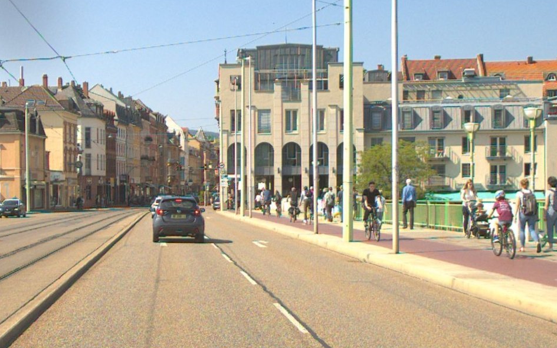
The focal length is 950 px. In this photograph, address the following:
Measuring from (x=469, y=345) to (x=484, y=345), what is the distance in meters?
0.15

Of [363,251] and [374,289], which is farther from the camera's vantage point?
[363,251]

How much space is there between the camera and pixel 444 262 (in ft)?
63.8

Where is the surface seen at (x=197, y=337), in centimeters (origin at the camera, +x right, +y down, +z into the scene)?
(-87, 168, 1022)

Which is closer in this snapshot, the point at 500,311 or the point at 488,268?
the point at 500,311

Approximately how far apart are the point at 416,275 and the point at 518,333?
781cm

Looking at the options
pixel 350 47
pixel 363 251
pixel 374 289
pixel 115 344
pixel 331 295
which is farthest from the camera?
pixel 350 47

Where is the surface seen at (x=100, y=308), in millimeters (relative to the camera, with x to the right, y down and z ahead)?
(-2383, 1727, 12622)

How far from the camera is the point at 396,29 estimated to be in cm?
2310

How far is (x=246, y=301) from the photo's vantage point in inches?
543

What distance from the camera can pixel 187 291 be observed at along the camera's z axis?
1511cm

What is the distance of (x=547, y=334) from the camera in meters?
10.9

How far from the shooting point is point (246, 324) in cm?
1137

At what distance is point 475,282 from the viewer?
50.9 feet

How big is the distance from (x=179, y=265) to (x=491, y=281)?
8.00m

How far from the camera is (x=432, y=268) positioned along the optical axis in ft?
58.9

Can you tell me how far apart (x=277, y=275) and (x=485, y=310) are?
597cm

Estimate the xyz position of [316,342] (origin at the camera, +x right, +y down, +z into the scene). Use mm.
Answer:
(390, 1678, 9969)

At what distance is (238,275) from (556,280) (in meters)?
5.98

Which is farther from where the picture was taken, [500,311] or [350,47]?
[350,47]

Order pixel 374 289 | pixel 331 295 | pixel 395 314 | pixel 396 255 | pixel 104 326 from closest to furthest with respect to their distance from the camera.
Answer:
pixel 104 326 → pixel 395 314 → pixel 331 295 → pixel 374 289 → pixel 396 255

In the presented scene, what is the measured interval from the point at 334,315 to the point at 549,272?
221 inches

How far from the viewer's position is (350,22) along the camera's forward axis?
29031 mm
